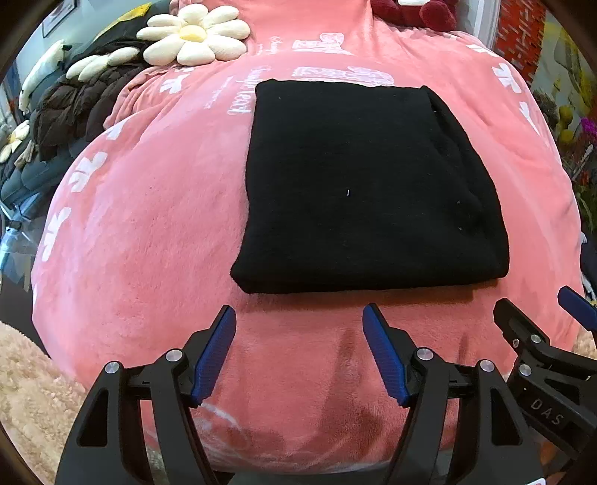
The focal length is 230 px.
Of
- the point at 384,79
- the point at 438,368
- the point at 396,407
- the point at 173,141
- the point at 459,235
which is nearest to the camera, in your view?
the point at 438,368

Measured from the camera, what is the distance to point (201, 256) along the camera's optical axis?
0.16 meters

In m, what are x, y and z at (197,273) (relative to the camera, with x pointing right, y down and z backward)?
(-0.073, 0.016, -0.153)

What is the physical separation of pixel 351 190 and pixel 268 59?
0.62 meters

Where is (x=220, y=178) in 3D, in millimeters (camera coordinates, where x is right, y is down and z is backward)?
(-71, -64, -192)

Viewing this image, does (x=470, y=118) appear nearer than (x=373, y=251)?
No

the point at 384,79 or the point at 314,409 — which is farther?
the point at 384,79

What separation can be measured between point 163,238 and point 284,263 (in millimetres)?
113

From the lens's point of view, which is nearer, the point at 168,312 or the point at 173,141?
the point at 168,312

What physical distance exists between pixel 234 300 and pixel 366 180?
11.7 cm

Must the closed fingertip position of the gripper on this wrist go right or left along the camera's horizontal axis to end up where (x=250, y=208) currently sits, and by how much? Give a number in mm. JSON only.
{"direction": "left", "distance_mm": 30}

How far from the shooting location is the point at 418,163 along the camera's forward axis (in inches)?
5.94

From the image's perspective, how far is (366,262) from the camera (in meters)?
0.13

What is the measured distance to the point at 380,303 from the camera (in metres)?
0.14

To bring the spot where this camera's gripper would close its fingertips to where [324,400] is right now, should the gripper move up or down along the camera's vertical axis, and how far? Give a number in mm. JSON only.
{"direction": "down", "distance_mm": 54}

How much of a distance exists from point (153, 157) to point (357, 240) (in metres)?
0.26

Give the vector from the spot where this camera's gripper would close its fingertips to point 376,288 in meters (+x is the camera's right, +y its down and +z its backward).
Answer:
(0.048, -0.011, -0.007)

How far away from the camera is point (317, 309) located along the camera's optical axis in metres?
0.14

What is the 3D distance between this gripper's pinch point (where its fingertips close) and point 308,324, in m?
0.01

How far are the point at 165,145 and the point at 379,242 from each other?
27.7 centimetres

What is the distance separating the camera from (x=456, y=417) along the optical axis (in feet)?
0.34

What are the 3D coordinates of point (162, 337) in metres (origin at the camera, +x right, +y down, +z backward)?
(-0.096, 0.061, -0.134)

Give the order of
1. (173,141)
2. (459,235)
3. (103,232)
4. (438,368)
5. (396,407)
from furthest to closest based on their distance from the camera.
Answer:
(173,141), (103,232), (459,235), (396,407), (438,368)

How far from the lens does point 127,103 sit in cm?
45.8

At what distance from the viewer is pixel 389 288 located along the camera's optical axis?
139 mm

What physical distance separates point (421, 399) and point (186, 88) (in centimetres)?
69.3

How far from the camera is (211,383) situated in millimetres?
74
